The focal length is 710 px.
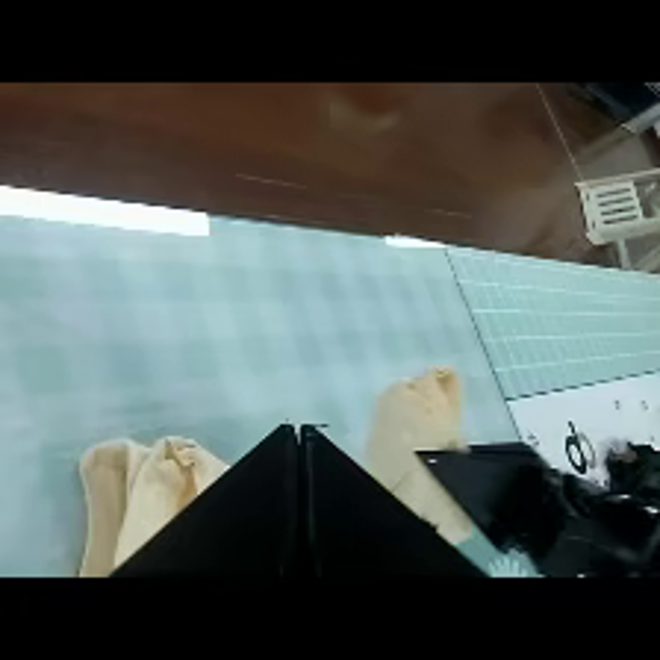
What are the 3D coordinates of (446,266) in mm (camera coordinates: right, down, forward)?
(214, -115, 1089)

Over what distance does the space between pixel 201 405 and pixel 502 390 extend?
57.8 centimetres

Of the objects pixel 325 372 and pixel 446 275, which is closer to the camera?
pixel 325 372

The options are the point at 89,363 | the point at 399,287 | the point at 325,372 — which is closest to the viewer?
the point at 89,363

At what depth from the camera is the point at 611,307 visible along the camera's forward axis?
1.592 m

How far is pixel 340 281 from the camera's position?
0.869m

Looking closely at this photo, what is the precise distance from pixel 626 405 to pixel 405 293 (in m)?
0.702

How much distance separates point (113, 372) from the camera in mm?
585

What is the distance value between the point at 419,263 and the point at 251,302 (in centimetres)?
37.5

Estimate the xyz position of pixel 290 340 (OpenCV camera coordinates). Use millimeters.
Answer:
(-18, -1, 759)

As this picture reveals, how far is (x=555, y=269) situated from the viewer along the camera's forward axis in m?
1.430

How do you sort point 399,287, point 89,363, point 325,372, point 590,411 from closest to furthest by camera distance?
point 89,363
point 325,372
point 399,287
point 590,411

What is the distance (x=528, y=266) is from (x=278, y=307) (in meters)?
0.732

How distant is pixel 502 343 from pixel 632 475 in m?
0.364

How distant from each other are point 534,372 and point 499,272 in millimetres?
185

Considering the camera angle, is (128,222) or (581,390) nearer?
(128,222)

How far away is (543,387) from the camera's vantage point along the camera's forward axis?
117.6 centimetres

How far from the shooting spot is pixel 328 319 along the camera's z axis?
822mm

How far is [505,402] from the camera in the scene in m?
1.058

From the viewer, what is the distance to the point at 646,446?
1.296 m

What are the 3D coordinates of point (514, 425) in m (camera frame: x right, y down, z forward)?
(0.306, 0.125, 1.049)

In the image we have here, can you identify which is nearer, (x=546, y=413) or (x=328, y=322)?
(x=328, y=322)

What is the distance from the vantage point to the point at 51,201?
1.985 feet
